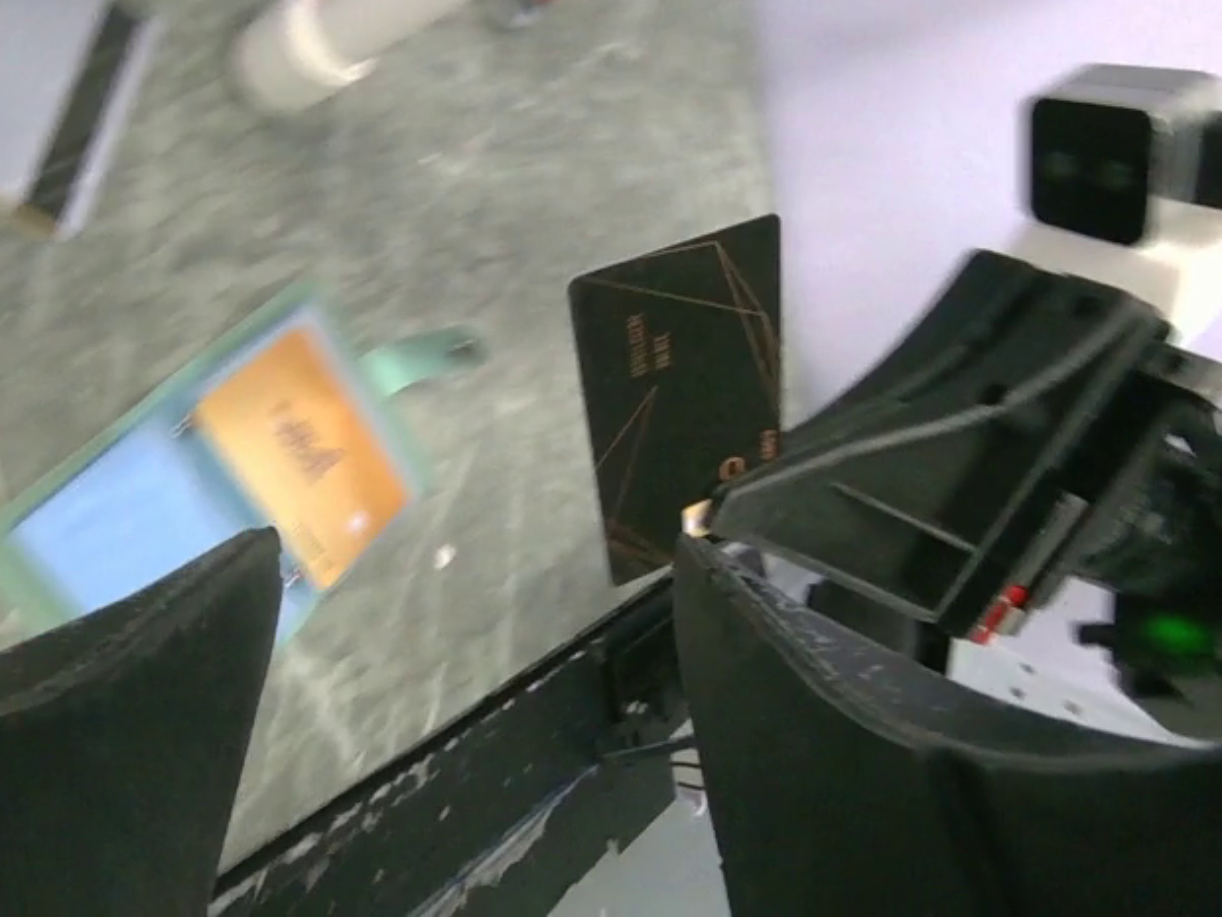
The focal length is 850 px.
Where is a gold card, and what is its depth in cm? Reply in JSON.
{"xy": [288, 432], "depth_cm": 30.8}
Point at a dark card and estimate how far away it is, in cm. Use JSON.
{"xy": [671, 310], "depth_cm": 18.9}
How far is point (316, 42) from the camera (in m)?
0.282
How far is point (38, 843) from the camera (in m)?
0.072
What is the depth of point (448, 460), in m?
0.393
